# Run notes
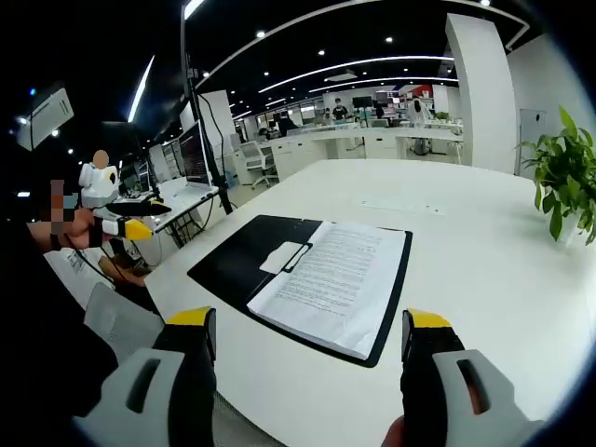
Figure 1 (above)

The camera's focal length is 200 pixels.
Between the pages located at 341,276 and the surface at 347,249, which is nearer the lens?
the pages located at 341,276

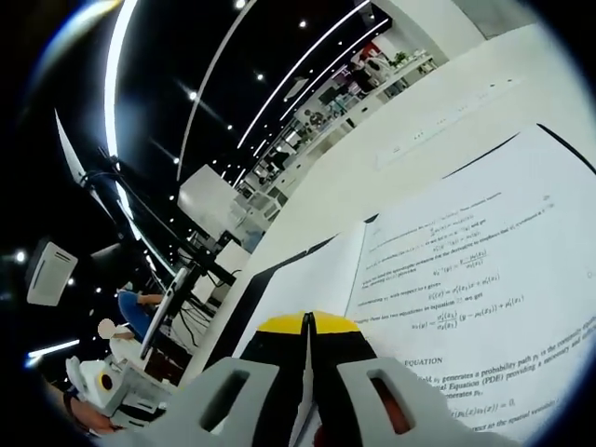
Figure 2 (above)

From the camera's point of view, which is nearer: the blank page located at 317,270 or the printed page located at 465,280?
the printed page

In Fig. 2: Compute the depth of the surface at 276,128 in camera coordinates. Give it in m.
around 5.37 metres

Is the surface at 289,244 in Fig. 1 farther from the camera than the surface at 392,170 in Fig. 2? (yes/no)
yes

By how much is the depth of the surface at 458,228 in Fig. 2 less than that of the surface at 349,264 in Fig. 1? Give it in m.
0.27 metres

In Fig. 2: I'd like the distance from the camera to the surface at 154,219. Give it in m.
around 0.47 metres

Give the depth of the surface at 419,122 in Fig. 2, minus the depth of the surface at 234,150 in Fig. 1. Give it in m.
-3.25 metres

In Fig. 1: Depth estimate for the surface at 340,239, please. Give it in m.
around 0.43 metres

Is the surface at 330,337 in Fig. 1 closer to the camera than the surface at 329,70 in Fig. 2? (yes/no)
yes

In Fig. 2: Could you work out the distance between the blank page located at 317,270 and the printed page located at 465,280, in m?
around 0.15 metres

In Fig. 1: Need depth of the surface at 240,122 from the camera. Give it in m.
around 4.95 metres

